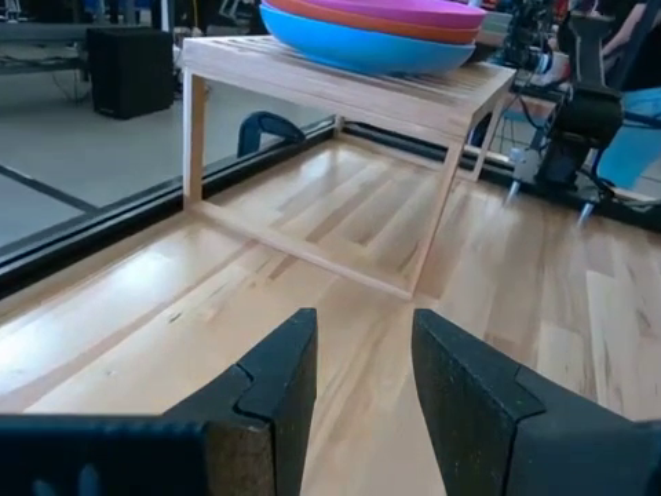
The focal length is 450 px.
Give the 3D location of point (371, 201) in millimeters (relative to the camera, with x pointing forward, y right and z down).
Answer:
(575, 52, -59)

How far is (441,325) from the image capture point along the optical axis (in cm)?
9.4

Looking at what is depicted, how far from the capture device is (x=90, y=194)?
7.165 feet

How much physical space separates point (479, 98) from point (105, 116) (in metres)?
3.451

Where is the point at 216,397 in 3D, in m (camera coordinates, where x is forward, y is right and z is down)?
(0.062, -0.016, 0.021)

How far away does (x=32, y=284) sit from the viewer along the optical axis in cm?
33.4

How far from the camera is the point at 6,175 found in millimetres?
2241

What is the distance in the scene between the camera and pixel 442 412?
85mm

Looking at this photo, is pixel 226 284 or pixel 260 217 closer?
pixel 226 284

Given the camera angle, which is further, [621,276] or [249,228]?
[621,276]

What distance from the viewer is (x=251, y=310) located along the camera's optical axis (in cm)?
35.2

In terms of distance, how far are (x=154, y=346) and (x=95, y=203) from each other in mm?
2105

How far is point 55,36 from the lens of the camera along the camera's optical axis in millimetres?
3123

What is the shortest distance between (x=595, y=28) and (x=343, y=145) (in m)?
0.467

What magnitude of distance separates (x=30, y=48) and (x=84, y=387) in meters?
3.952

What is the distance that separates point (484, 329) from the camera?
379 mm

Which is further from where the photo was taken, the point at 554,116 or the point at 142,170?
the point at 142,170

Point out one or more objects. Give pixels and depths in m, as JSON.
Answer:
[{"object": "blue plate", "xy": [368, 40], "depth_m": 0.328}]
